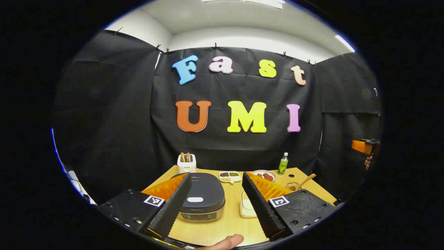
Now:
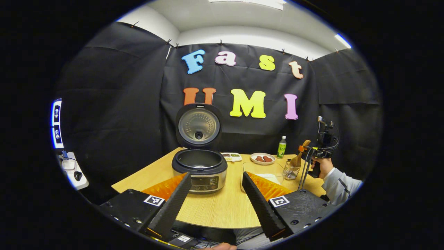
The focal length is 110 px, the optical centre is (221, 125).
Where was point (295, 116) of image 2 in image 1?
[298, 128]
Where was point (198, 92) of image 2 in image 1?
[192, 106]
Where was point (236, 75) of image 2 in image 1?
[234, 84]
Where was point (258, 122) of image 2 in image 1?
[258, 136]
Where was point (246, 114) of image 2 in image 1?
[245, 129]
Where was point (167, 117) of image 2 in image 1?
[160, 134]
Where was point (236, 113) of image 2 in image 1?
[235, 128]
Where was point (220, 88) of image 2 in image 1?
[216, 100]
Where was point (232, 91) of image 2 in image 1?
[229, 103]
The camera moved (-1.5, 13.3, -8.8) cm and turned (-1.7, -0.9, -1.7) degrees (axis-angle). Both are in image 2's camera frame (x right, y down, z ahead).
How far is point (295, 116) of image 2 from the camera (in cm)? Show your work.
In image 1: (298, 128)
Lens distortion: too large to triangulate
Depth by eye ≈ 94.8 cm
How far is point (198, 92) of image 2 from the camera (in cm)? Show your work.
In image 1: (192, 106)
Lens distortion: too large to triangulate
Depth by eye ≈ 100.3 cm
